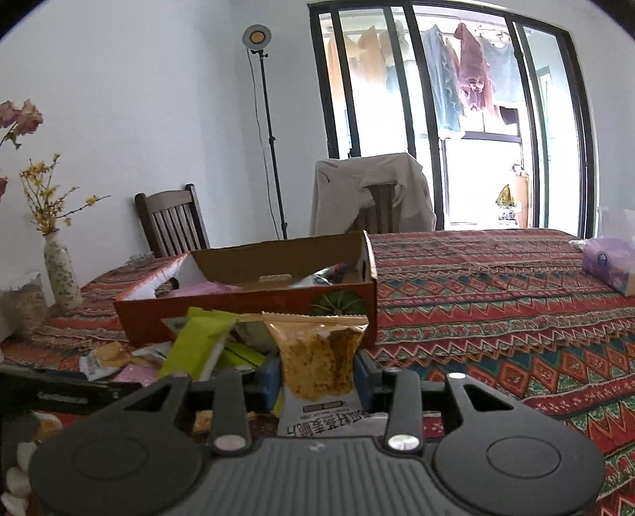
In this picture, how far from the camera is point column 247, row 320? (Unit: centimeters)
24.2 cm
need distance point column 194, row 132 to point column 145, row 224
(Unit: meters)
0.650 m
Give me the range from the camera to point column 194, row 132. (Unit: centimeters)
124.7 cm
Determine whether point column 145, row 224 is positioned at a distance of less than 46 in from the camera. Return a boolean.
true
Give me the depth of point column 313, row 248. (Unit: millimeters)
487 mm
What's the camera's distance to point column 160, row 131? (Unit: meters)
0.992 m
